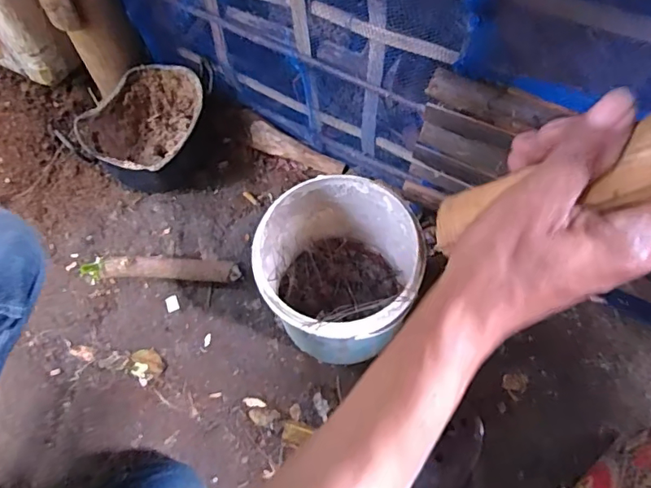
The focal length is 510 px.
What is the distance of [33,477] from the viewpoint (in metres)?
0.64

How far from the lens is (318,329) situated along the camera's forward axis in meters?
0.52

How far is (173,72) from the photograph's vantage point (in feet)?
2.60

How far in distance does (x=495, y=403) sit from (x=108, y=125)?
2.264 ft

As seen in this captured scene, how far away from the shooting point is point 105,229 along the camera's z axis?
0.78 m

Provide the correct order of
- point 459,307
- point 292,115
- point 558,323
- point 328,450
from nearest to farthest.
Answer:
point 459,307
point 328,450
point 558,323
point 292,115

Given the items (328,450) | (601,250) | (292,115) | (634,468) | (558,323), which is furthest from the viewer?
(292,115)

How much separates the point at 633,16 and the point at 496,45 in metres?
0.12

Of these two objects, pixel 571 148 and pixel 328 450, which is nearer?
pixel 571 148

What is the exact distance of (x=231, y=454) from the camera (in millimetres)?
650

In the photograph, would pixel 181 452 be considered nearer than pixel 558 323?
Yes

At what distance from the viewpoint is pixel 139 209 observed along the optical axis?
2.588 ft

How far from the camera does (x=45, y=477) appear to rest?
642 mm

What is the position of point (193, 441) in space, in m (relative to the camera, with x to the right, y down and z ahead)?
(-0.165, 0.243, 0.658)

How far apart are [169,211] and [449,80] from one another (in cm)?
47.2

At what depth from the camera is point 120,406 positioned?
2.209 feet

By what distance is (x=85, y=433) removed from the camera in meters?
0.66

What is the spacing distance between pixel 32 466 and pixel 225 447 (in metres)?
0.24

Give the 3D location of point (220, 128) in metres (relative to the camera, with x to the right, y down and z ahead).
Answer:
(-0.176, -0.193, 0.836)

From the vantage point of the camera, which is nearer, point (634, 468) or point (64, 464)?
point (634, 468)

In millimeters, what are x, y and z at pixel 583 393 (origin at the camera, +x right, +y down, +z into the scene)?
(329, 188, 674)

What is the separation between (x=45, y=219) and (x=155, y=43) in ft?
1.05

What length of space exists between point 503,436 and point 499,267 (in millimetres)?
538
